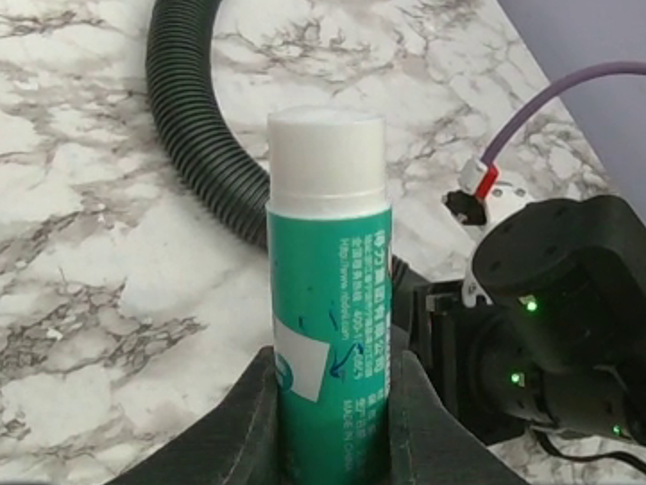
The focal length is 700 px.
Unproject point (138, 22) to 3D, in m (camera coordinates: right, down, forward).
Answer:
(-0.144, -0.172, 0.569)

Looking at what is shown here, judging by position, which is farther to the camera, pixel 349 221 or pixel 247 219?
pixel 247 219

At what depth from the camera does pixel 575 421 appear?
33.8 centimetres

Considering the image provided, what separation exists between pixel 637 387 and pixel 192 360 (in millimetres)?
266

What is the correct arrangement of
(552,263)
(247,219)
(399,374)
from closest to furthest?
(399,374) < (552,263) < (247,219)

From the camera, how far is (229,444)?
9.3cm

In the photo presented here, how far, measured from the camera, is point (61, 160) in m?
0.474

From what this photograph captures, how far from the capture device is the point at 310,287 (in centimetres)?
10.5

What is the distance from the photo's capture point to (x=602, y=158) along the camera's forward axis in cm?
84.0

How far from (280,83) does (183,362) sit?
10.84 inches

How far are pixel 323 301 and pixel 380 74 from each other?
2.003 feet

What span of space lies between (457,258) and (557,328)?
0.316 metres

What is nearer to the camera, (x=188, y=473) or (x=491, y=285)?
(x=188, y=473)

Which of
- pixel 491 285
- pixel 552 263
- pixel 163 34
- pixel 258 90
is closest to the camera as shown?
pixel 552 263

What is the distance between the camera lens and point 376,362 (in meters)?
0.112

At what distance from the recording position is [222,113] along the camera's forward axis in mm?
564

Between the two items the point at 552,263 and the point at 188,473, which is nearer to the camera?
the point at 188,473

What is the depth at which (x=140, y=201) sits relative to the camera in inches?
19.14

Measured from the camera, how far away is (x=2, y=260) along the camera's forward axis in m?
0.421

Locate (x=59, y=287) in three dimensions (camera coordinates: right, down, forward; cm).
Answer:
(-15.6, 2.7, 42.9)

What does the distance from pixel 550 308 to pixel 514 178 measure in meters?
0.443

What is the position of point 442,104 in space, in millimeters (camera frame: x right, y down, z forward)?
(123, -140, 714)

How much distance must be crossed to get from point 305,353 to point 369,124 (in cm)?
3.6
